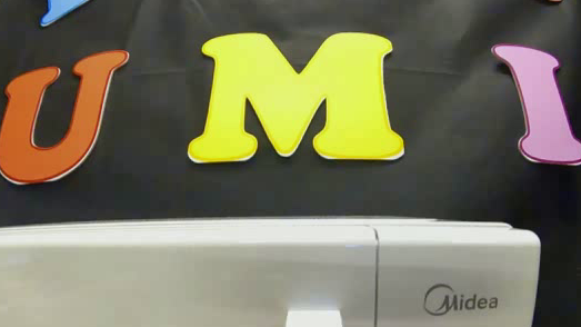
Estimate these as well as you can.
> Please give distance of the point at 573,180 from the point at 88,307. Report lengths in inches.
The distance is about 26.6 in.
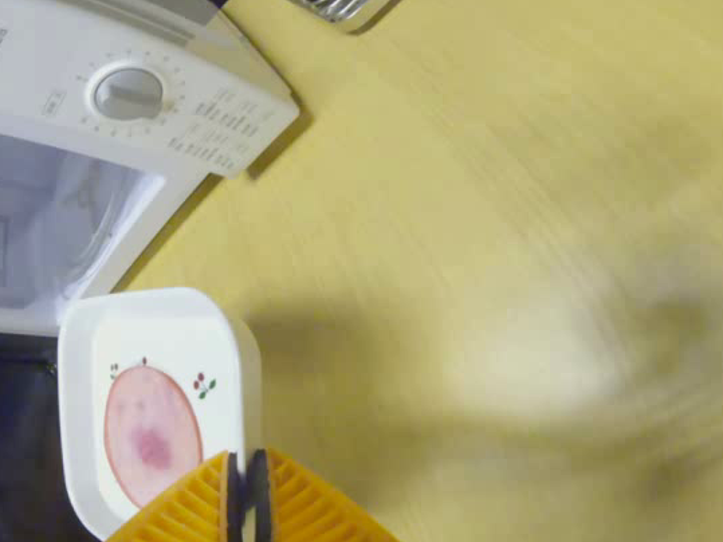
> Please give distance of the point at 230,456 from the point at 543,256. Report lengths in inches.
The distance is about 6.8 in.
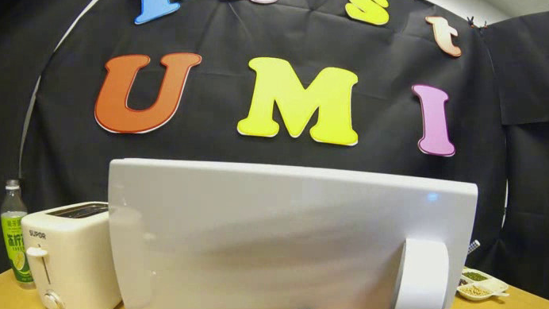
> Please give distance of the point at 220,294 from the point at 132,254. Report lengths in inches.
The distance is about 4.4 in.
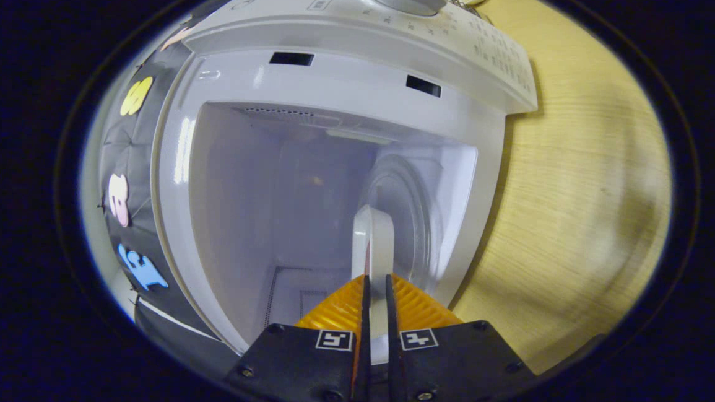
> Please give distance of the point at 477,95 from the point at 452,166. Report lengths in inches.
The distance is about 2.7 in.
